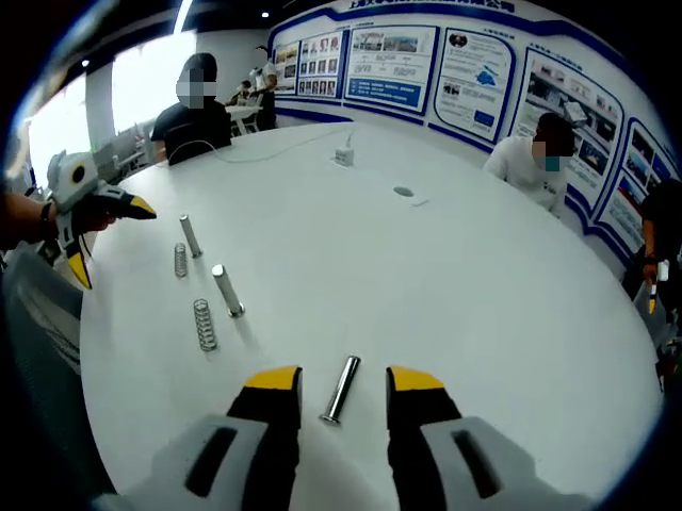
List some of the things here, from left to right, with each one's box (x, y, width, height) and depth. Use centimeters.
1. metal spring: [174, 243, 14, 35]; 24.4 cm
2. metal pin: [180, 214, 22, 44]; 23.8 cm
3. metal spring: [193, 298, 24, 53]; 16.8 cm
4. metal pin: [212, 264, 33, 53]; 18.7 cm
5. gray chair: [243, 94, 21, 39]; 184.2 cm
6. metal pin: [320, 356, 41, 70]; 14.4 cm
7. white power adapter: [335, 132, 19, 35]; 46.7 cm

